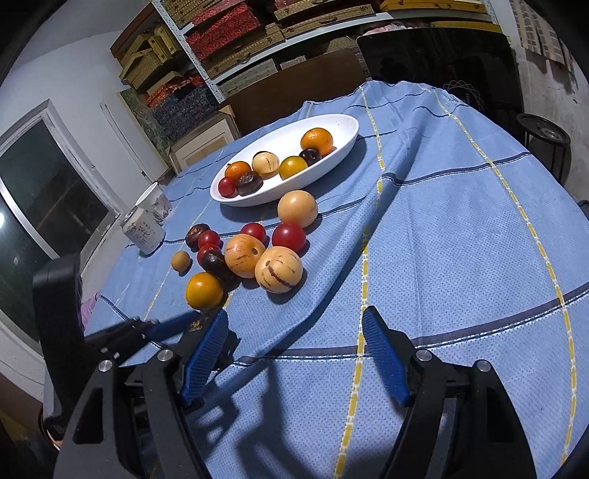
1. Need the closer of the surface at x=449, y=189 and the surface at x=313, y=363 to the camera.
The surface at x=313, y=363.
2. In this picture, how far from the camera is the surface at x=163, y=293?
28 centimeters.
3. The surface at x=483, y=205 to the surface at x=313, y=363, how far?
20 centimeters.
4. Is it the surface at x=317, y=192 or the surface at x=397, y=156 that's farther from the camera?
The surface at x=317, y=192.
5. In this image, is the surface at x=391, y=343 over 4.4 centimeters away from the camera?
Yep.
6. Distance of the surface at x=483, y=205 from the lens?
15 centimeters.
